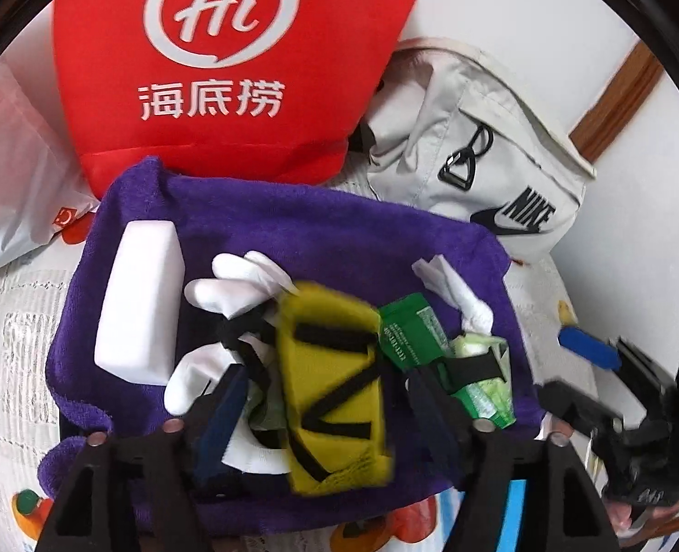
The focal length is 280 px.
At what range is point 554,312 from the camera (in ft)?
1.05

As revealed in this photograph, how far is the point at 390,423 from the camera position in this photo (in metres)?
0.17

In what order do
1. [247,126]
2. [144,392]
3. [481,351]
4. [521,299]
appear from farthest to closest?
[521,299] > [481,351] > [247,126] > [144,392]

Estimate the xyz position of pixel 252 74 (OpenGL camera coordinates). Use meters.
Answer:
(-0.051, 0.125, -0.135)

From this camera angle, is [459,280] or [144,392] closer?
[144,392]

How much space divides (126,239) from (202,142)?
9.3 centimetres

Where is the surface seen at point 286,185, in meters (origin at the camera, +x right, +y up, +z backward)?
(-0.038, 0.066, -0.195)

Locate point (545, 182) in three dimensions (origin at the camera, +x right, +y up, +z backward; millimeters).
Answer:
(221, 104, -232)

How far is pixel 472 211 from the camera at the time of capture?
250mm

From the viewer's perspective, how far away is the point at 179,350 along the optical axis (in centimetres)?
14.4

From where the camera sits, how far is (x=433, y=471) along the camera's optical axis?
13.6 centimetres

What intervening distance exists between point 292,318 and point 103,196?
0.21 meters

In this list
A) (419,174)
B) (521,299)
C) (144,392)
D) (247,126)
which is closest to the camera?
(144,392)

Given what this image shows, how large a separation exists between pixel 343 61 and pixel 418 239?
0.16 metres

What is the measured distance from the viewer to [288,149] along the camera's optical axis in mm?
196

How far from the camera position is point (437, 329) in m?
0.20

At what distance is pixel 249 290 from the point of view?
5.52 inches

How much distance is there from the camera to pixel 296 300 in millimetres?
130

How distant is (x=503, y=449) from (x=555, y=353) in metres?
0.32

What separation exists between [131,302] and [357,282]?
6.13 inches

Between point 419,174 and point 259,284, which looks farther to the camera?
point 419,174

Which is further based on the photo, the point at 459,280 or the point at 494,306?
the point at 494,306

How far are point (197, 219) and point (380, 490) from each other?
21.2cm
